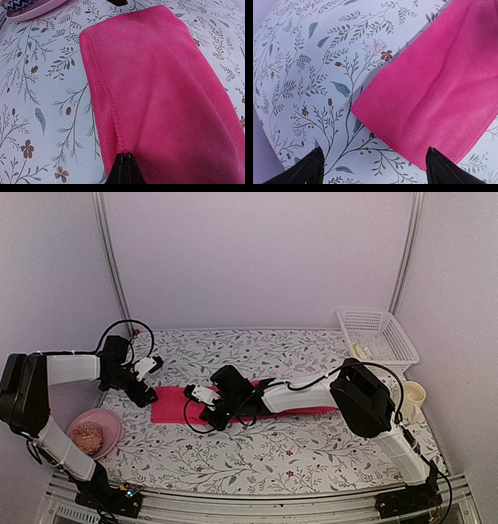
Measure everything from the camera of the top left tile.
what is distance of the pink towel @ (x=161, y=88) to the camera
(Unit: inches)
Maybe 4.8 inches.
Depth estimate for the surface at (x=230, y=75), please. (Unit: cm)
About 13.9 centimeters.
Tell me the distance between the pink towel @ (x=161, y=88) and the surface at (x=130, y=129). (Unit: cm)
Estimated: 4.8 centimeters.
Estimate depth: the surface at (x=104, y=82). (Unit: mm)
It's roughly 125 millimeters from the lens.
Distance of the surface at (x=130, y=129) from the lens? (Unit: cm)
10.7 centimeters from the camera.
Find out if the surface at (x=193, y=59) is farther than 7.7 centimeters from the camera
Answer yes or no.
yes
